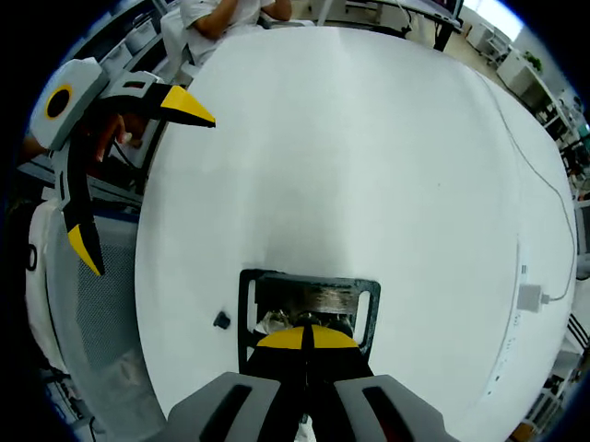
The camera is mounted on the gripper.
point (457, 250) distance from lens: 172 millimeters
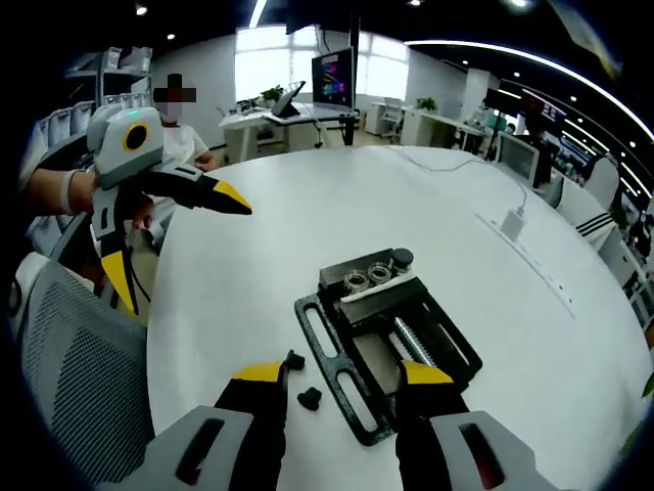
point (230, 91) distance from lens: 2752 millimeters
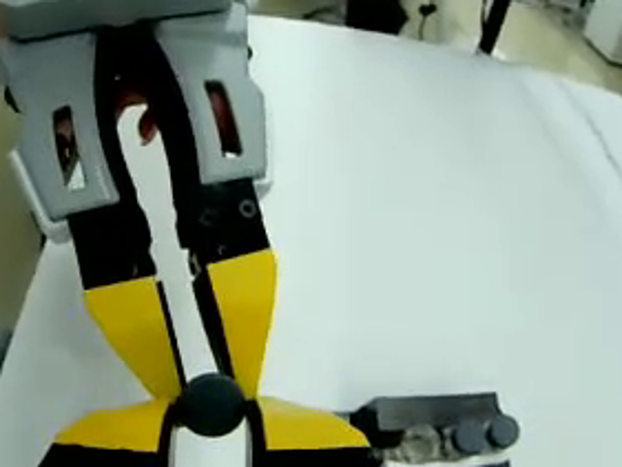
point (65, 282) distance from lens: 276 millimeters
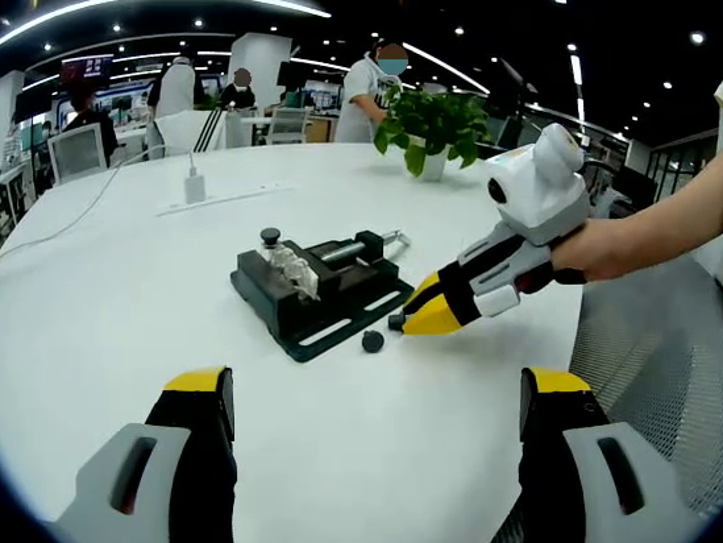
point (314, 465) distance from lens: 135 millimeters
